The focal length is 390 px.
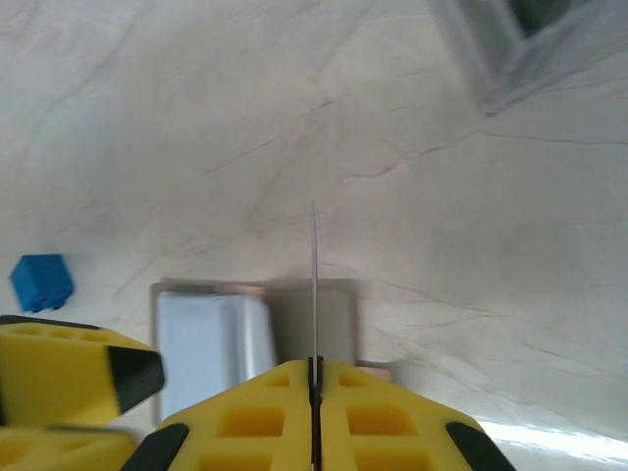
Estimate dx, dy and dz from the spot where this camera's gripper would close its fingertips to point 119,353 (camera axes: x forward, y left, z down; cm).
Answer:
(5.6, 7.5, 1.0)

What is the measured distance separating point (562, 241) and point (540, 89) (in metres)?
0.07

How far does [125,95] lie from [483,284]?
29.9 cm

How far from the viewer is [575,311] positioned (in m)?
0.16

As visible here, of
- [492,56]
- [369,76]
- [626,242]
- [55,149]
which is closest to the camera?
[626,242]

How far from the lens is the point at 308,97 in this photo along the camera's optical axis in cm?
22.6

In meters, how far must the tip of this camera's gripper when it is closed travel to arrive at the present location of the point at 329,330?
0.12

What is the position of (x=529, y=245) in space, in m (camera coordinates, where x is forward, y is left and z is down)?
(0.169, -0.097, 0.004)

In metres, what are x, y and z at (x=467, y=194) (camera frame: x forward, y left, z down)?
(0.182, -0.075, -0.020)

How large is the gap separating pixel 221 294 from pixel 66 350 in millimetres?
114

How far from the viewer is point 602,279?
15.6 centimetres

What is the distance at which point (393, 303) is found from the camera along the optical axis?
0.653 ft

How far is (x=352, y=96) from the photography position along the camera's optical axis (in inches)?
8.36

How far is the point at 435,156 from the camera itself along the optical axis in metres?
0.19

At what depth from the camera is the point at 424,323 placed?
191 mm

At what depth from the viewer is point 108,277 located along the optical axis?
1.042 feet

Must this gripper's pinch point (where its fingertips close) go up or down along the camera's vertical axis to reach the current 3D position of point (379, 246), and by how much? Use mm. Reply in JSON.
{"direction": "up", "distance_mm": 30}

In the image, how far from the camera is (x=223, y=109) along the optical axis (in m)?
0.26

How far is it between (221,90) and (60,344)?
0.18 m

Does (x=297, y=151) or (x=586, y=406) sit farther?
(x=297, y=151)

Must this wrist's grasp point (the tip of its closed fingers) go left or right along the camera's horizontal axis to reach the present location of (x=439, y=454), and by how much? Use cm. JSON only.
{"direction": "right", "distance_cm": 1.7}

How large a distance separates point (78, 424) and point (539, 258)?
199 millimetres

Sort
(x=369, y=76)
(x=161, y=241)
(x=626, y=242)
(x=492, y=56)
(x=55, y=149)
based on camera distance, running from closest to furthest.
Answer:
(x=626, y=242)
(x=492, y=56)
(x=369, y=76)
(x=161, y=241)
(x=55, y=149)

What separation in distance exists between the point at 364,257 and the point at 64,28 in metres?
0.36

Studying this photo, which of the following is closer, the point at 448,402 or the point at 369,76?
the point at 448,402

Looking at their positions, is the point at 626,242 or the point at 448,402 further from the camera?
the point at 448,402

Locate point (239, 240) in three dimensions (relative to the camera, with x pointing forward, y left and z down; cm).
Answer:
(25.0, 4.5, 0.3)
